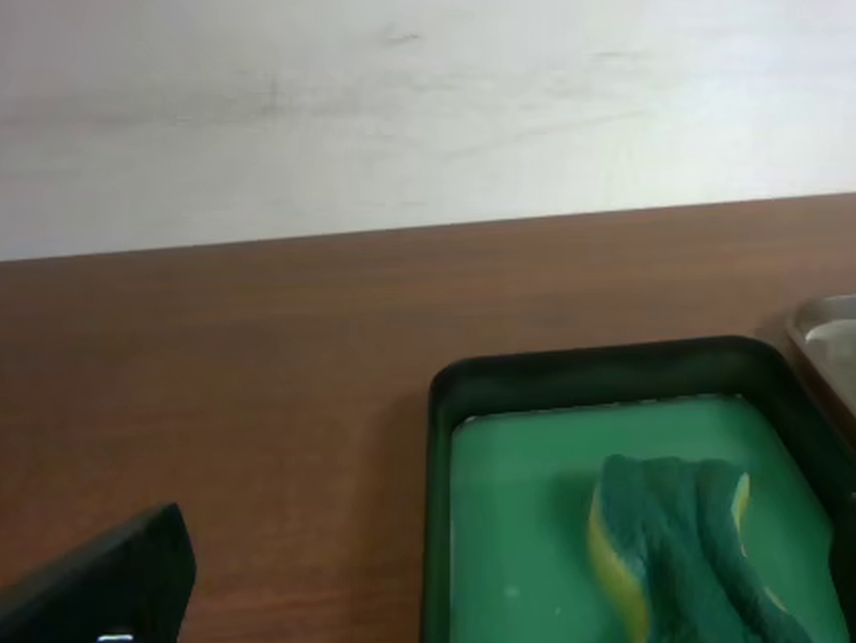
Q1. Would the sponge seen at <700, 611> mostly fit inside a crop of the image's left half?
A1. No

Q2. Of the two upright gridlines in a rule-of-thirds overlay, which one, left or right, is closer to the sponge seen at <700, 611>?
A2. Right

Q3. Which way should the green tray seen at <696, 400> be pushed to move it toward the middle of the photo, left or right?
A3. Left

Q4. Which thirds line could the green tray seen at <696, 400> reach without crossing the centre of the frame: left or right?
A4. Right

